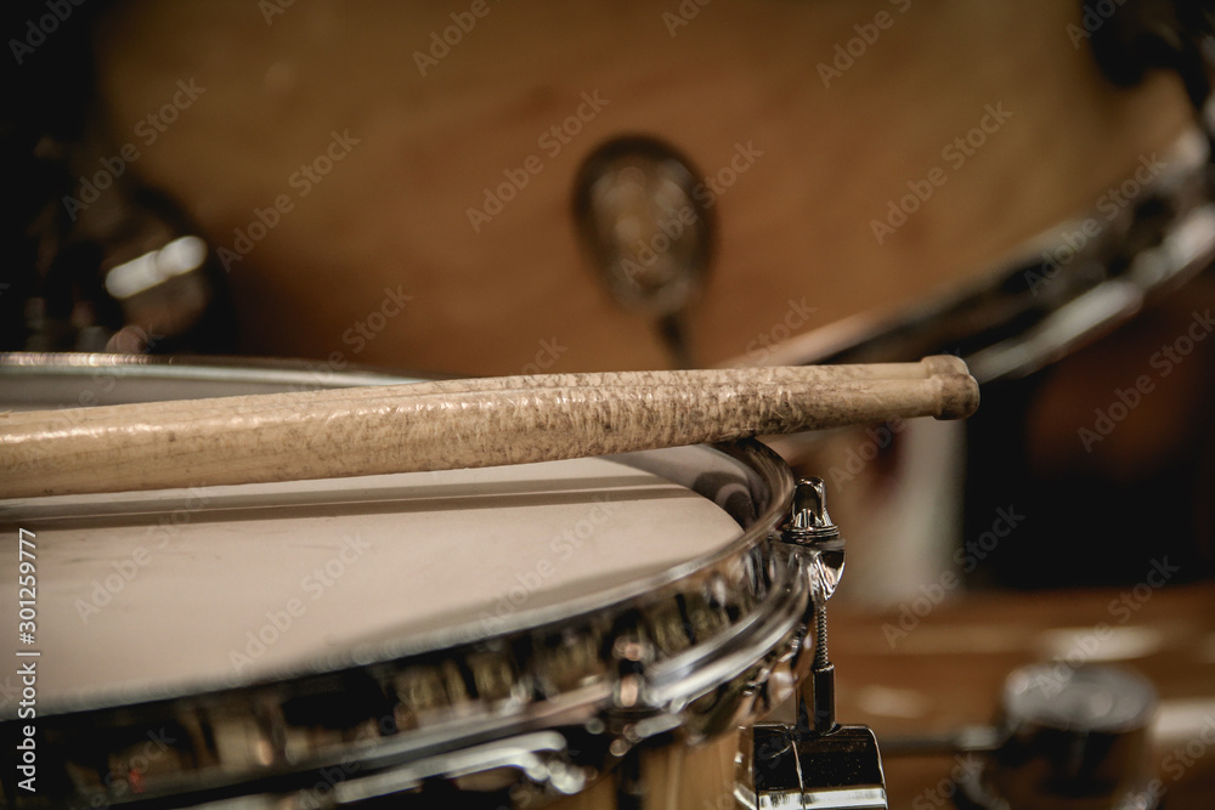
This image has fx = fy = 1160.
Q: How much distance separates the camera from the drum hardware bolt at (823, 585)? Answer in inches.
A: Roughly 9.7 in
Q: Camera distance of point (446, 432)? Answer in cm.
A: Roughly 25.3 cm
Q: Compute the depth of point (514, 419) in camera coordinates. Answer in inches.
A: Roughly 10.0 in
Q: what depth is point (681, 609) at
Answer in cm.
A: Roughly 21.9 cm
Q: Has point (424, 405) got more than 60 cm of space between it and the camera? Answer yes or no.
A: No
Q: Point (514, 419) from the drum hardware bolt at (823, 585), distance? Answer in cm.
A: Roughly 7.5 cm
